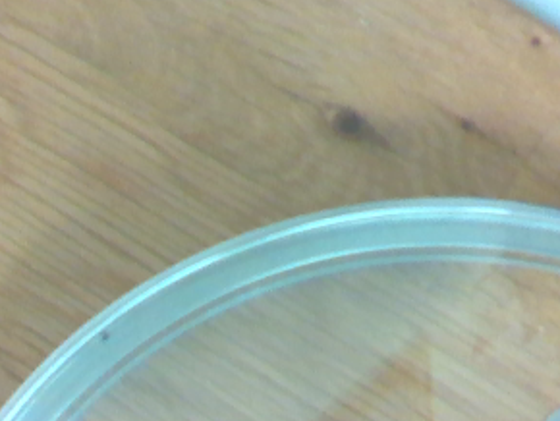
[INFO] point (99, 414) depth from viewpoint: 190 millimetres
[INFO] distance point (238, 151) to point (367, 223): 29 millimetres
[INFO] point (112, 261) distance from viewpoint: 197 millimetres
[INFO] point (238, 151) depth (from camera): 200 millimetres
[INFO] point (207, 308) camera depth: 190 millimetres
[INFO] point (367, 223) distance from lens: 184 millimetres
